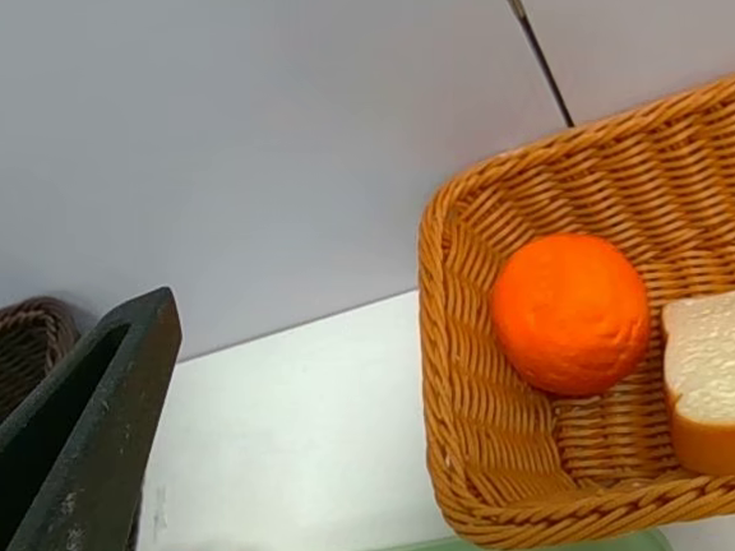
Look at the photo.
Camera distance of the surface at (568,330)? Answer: approx. 36.4 centimetres
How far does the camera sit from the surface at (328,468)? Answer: approx. 48.7 centimetres
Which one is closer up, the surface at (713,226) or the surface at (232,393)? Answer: the surface at (713,226)
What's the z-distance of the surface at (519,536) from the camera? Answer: approx. 31.4 centimetres
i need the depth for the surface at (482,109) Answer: approx. 40.0 centimetres
